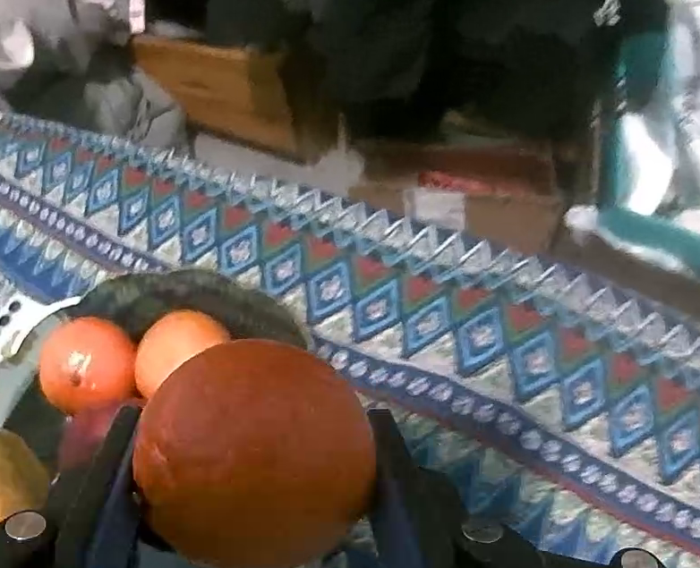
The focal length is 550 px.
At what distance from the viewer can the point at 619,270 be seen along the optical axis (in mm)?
433

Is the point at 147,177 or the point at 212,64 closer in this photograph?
the point at 147,177

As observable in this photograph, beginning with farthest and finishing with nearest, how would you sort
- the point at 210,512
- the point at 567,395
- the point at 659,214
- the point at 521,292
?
the point at 659,214, the point at 521,292, the point at 567,395, the point at 210,512

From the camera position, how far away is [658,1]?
1.217ft

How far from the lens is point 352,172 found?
90.7 cm

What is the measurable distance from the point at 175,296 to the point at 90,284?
11.4 cm

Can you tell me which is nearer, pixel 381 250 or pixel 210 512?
pixel 210 512

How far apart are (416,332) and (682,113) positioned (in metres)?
0.323

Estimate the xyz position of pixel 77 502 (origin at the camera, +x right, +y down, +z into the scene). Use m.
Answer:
(-0.043, 0.036, 0.076)

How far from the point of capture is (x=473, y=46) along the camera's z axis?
0.551m

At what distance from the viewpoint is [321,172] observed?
931 mm

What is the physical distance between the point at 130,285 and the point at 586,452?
0.293m

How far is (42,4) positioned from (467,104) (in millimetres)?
648

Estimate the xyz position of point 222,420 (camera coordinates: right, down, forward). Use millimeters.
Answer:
(-21, 23, 88)

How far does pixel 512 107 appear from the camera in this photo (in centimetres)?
74.3

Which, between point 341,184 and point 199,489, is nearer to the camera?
point 199,489

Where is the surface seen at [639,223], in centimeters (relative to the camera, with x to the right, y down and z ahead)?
(23.2, -4.7, 39.4)

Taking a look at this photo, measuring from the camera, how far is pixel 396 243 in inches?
14.29

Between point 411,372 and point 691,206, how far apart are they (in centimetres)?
33.3

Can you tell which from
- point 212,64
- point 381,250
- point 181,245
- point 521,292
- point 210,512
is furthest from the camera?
point 212,64

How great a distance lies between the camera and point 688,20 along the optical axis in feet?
1.124

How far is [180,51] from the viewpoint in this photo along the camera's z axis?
83.1cm

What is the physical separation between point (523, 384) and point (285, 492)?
0.779 feet
